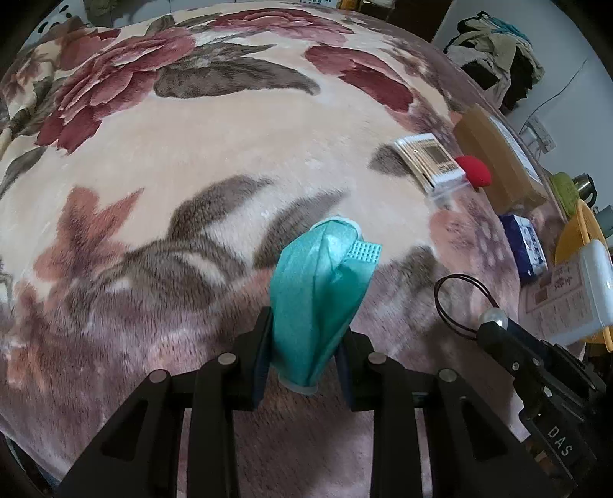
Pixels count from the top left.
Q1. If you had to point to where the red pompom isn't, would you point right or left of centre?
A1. Left

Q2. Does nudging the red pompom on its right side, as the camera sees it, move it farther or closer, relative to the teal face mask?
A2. Closer

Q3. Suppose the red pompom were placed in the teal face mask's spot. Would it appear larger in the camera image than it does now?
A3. Yes

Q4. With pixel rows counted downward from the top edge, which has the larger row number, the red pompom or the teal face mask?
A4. The teal face mask

